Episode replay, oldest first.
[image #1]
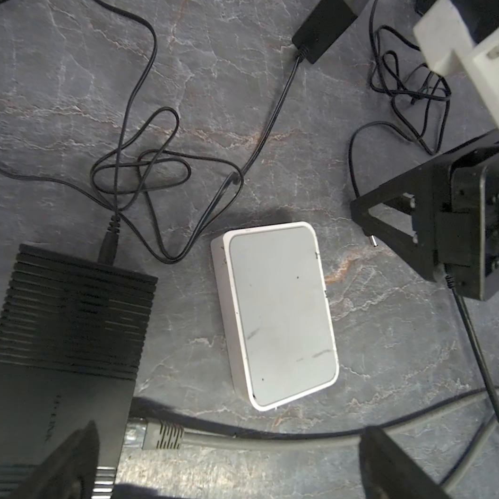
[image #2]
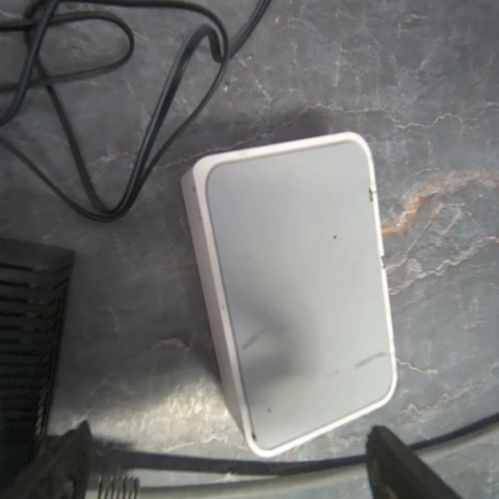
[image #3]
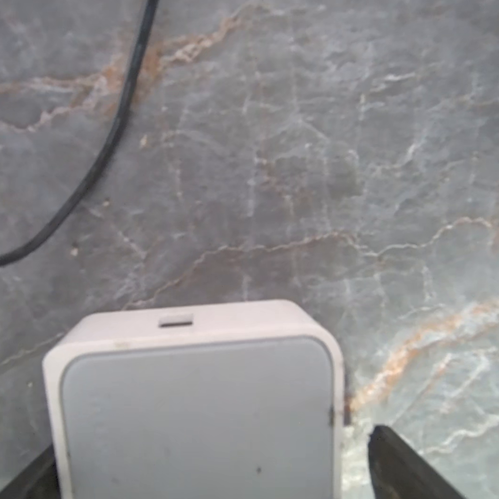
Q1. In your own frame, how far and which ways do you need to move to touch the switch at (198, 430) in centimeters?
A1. 0.4 centimeters to the left, 2.2 centimeters up, 1.1 centimeters back.

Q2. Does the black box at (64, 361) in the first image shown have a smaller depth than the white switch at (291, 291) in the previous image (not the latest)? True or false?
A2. False.

